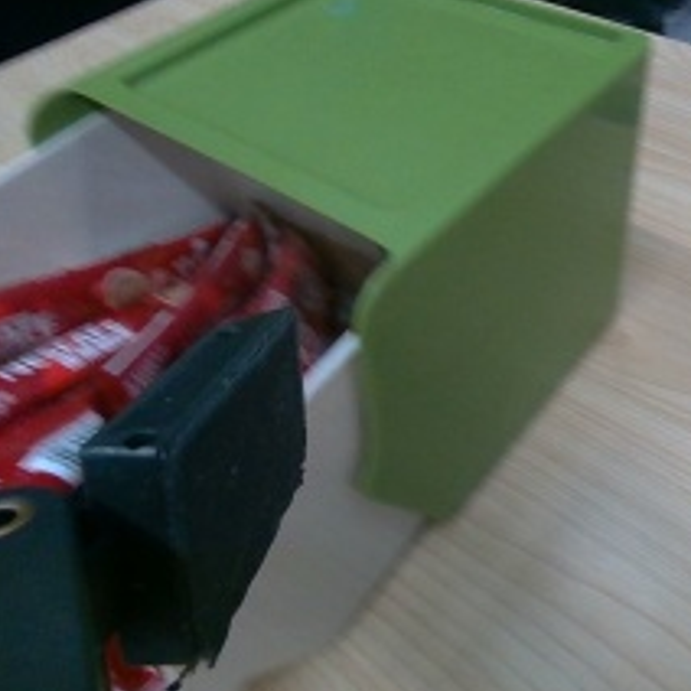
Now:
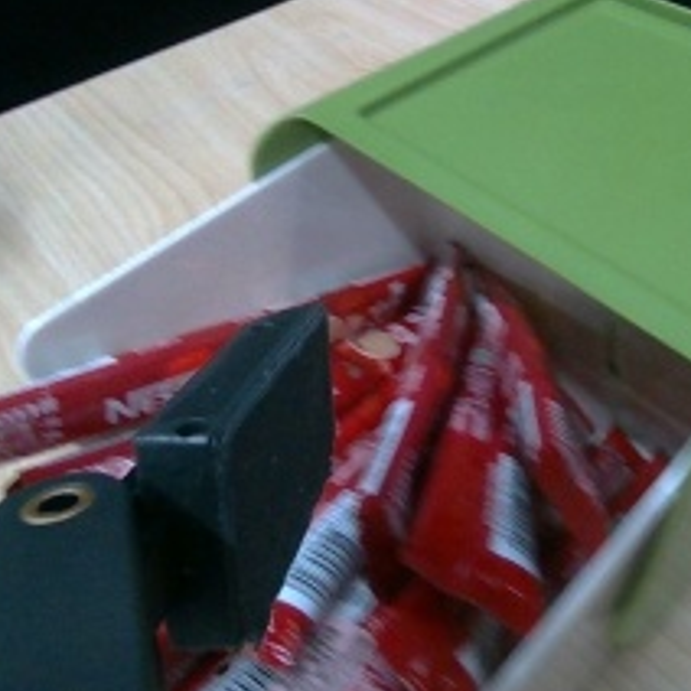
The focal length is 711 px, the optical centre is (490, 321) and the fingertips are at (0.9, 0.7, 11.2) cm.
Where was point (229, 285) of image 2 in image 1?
[24, 246]
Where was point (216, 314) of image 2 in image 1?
[13, 273]
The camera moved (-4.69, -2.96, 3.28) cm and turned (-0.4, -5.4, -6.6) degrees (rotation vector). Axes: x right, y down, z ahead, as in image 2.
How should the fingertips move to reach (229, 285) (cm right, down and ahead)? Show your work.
Same point in image 1: (24, 246)
Lens distortion: small
Without the rotation = (24, 246) rotated by (0.4, 5.4, 6.6) degrees = (125, 199)
Shift in x = 125 − 229 = -104 px
Pixels from centre = 125 − 490 = -365 px
Depth = (focal length × move right − pixels from centre × move ahead) ÷ shift = (711 × (-4.69) − (-365) × 3.28) ÷ (-104) = (-3334.59 − (-1197.2)) ÷ (-104) = -2137.39 ÷ (-104) = 20.6 cm
Right of the camera = (x − centre x) × depth ÷ focal length = (229 − 490) × 20.6 ÷ 711 = -7.6 cm
Down from the camera = (y − centre y) × depth ÷ focal length = (285 − 321) × 20.6 ÷ 711 = -1.0 cm
From the fingertips = (right, down, depth) − fingertips = (-7.6, -1.0, 20.6) − (0.9, 0.7, 11.2) = (-8.5, -1.7, 9.4) cm
If I closed now, would that point be between the fingertips? no
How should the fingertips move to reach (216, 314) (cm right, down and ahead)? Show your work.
Same point in image 1: (13, 273)
Lens distortion: small
Without the rotation = (13, 273) rotated by (0.4, 5.4, 6.6) degrees = (112, 223)
Shift in x = 112 − 216 = -104 px
Pixels from centre = 112 − 490 = -378 px
Depth = (focal length × move right − pixels from centre × move ahead) ÷ shift = (711 × (-4.69) − (-378) × 3.28) ÷ (-104) = (-3334.59 − (-1239.84)) ÷ (-104) = -2094.75 ÷ (-104) = 20.1 cm
Right of the camera = (x − centre x) × depth ÷ focal length = (216 − 490) × 20.1 ÷ 711 = -7.7 cm
Down from the camera = (y − centre y) × depth ÷ focal length = (314 − 321) × 20.1 ÷ 711 = -0.2 cm
From the fingertips = (right, down, depth) − fingertips = (-7.7, -0.2, 20.1) − (0.9, 0.7, 11.2) = (-8.6, -0.9, 8.9) cm
If I closed now, would that point be between the fingertips? no
